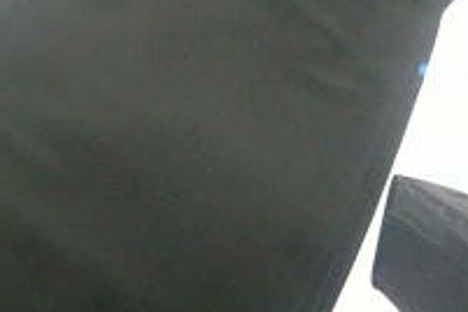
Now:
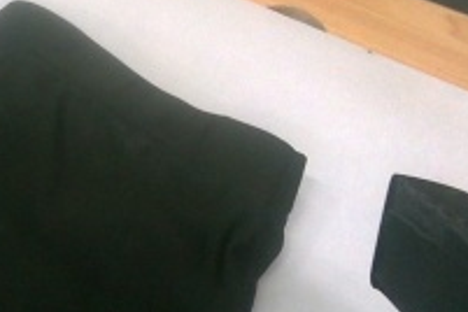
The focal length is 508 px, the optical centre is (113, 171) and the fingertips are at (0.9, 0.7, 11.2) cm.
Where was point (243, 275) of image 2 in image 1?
[435, 1]
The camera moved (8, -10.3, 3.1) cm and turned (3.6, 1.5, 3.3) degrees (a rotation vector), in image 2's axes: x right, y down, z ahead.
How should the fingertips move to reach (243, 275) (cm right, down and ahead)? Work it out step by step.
Match in image 1: (435, 1)
Lens distortion: small
Without the rotation = (435, 1) rotated by (-3.6, -1.5, -3.3) degrees = (402, 21)
Parallax in y = 21 - 275 = -254 px
Pixels from centre = 21 - 171 = -150 px
Depth = (focal length * move down - pixels from centre * move ahead) / parallax = (508 * (-10.3) - (-150) * 3.1) / (-254) = (-5232.4 - (-465)) / (-254) = -4767.4 / (-254) = 18.8 cm
Right of the camera = (x - centre x) * depth / focal length = (243 - 113) * 18.8 / 508 = 4.8 cm
Down from the camera = (y - centre y) * depth / focal length = (275 - 171) * 18.8 / 508 = 3.8 cm
From the fingertips = (right, down, depth) - fingertips = (4.8, 3.8, 18.8) - (0.9, 0.7, 11.2) = (3.9, 3.1, 7.6) cm
Between the fingers? no
